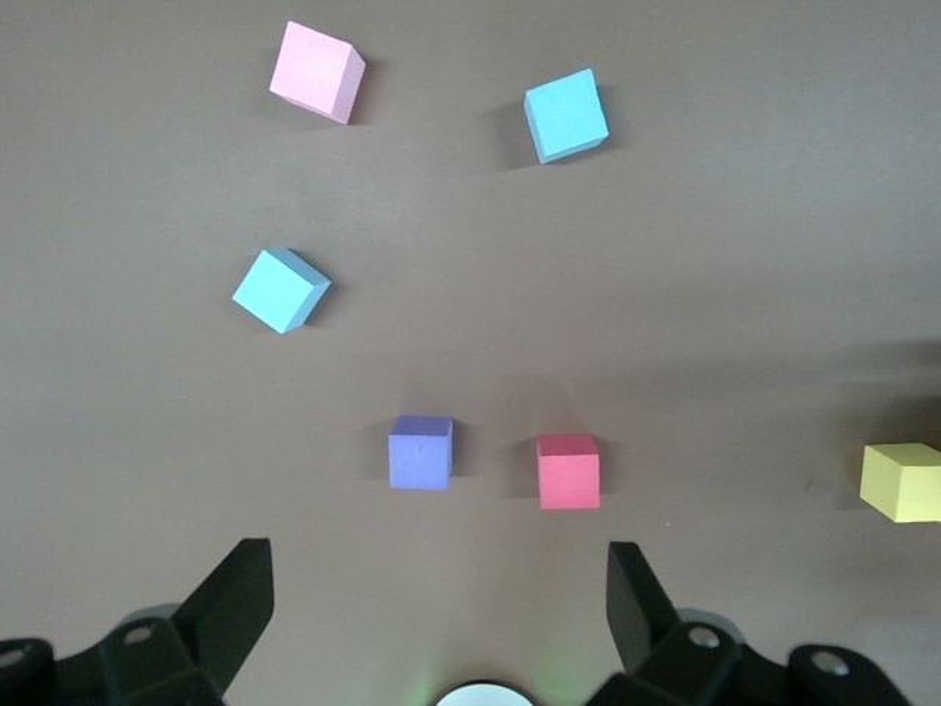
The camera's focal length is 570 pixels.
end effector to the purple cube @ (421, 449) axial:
41.8 centimetres.
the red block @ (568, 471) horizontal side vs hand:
Right.
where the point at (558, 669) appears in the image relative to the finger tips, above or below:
Below.
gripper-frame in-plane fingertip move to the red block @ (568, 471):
10.5 centimetres right, 8.8 centimetres down.
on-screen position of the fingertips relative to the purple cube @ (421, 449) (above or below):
Below.
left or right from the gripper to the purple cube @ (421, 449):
Left.
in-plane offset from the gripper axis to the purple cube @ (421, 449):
4.6 centimetres left, 6.7 centimetres down.
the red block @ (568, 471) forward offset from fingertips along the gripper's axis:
41.1 centimetres.
